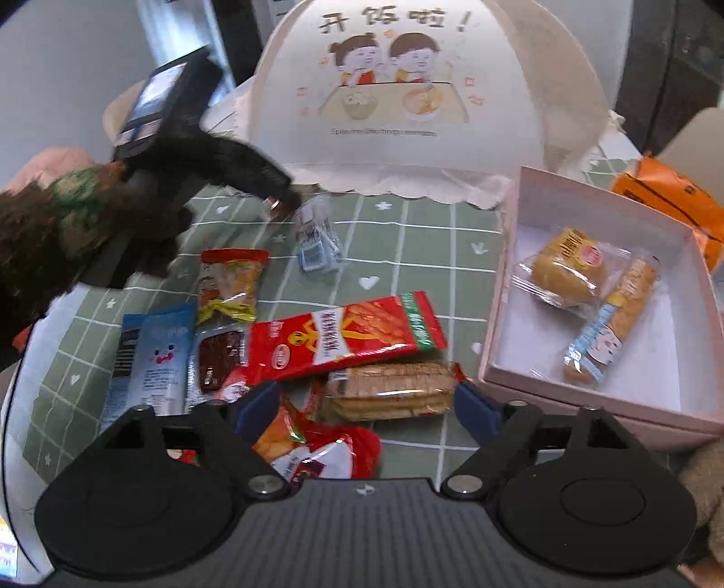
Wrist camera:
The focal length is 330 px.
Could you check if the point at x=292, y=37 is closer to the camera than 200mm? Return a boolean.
False
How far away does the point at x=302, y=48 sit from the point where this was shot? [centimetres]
Around 31.0cm.
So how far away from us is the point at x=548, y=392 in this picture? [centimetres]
Around 15.8cm.
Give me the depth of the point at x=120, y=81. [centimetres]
Around 142.6cm.
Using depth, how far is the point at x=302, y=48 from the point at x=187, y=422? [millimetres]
Around 408mm.
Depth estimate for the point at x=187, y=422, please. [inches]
Around 3.1in.
